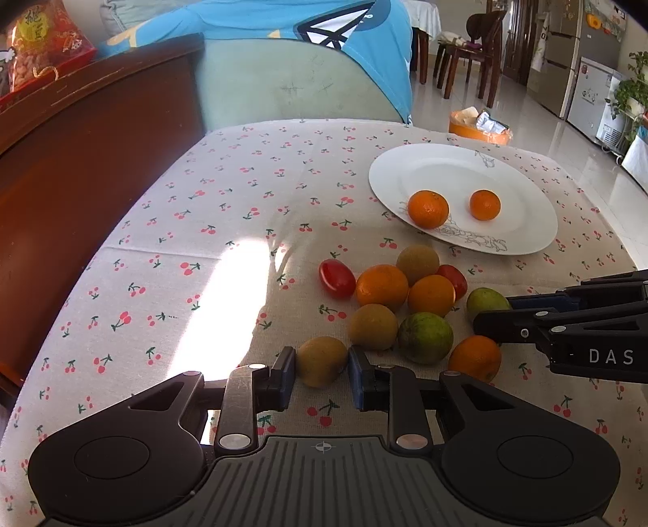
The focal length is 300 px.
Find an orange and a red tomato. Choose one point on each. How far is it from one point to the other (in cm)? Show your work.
Orange: pixel (381, 284), depth ≈ 17.8 cm
Red tomato: pixel (336, 277), depth ≈ 19.6 cm
Difference in the image plane ≈ 2.6 cm
Depth difference = 19.6 - 17.8 = 1.8 cm
Distance = √(difference in the image plane² + depth difference²) = √(2.6² + 1.8²) = 3.2 cm
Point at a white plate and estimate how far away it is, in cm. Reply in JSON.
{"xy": [525, 226], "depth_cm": 24.6}
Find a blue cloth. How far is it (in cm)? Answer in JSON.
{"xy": [372, 31], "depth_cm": 29.8}
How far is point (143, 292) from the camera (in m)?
0.203
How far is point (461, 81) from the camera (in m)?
2.302
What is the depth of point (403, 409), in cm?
7.5
